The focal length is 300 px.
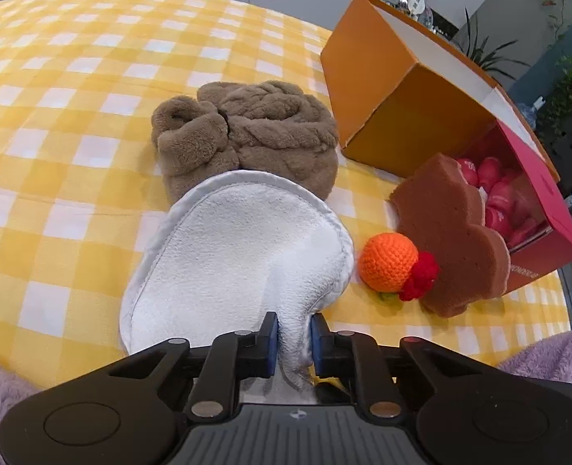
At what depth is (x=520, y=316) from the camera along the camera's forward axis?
28.1 centimetres

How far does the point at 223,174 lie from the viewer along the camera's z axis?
152 mm

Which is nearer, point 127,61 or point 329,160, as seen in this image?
point 329,160

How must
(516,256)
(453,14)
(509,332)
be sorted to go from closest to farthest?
(516,256), (509,332), (453,14)

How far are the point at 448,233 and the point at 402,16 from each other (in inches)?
12.31

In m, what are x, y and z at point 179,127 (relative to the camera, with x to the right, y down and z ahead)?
(-0.061, -0.061, 0.160)

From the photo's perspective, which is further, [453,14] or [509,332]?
[453,14]

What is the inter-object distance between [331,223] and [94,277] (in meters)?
0.135

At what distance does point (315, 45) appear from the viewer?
38.6 centimetres

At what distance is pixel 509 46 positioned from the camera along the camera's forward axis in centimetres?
146.7

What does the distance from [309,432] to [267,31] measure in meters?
0.444

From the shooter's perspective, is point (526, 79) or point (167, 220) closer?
point (167, 220)

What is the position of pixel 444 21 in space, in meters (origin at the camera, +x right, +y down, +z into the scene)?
(1.023, -1.430, 1.451)

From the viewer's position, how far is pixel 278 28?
377mm

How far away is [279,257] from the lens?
0.497ft

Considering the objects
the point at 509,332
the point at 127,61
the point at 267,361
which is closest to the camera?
the point at 267,361

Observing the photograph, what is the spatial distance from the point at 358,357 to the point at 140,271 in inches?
4.17

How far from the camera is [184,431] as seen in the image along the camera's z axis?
0.174 feet

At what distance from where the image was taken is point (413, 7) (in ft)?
4.387

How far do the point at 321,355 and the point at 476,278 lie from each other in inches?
5.75

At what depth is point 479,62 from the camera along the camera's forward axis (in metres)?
1.492

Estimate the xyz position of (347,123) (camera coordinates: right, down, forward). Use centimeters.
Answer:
(5.7, -10.3, 27.0)

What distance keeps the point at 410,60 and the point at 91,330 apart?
271mm
